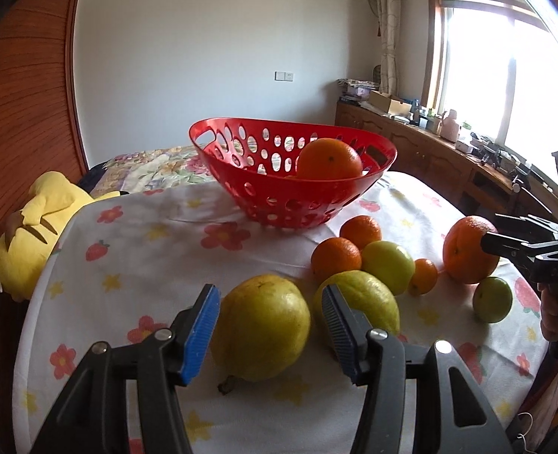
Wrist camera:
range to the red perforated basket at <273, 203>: 21 cm.
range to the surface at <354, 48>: 166 cm.
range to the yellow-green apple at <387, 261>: 17 cm.
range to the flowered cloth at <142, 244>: 22 cm.
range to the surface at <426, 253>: 25 cm.
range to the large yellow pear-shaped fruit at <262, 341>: 11 cm.
